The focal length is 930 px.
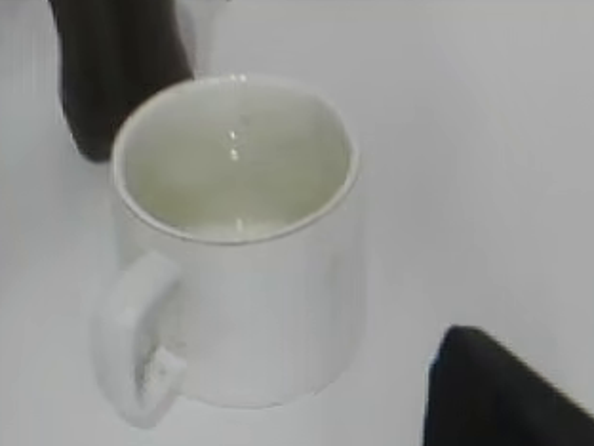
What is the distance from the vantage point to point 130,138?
0.951 ft

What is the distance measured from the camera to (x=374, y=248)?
35.6 cm

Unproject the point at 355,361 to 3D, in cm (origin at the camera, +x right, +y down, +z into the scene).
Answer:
(2.0, 4.7, 32.3)

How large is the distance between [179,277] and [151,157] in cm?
5.4

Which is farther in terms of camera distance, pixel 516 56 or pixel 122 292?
pixel 516 56

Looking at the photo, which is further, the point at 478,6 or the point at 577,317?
the point at 478,6

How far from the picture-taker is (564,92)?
0.41 meters

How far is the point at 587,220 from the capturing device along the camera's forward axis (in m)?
0.36

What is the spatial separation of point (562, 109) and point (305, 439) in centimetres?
18.9

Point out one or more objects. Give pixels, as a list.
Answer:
- white mug (240, 237)

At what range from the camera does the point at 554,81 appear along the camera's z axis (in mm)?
420

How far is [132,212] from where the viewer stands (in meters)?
0.26

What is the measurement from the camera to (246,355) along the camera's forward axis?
0.29 m

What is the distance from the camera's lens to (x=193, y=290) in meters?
0.27

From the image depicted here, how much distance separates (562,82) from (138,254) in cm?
22.9

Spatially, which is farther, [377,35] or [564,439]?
[377,35]

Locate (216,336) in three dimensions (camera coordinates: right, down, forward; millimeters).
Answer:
(-24, 34, 282)

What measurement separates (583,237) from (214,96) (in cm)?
14.9
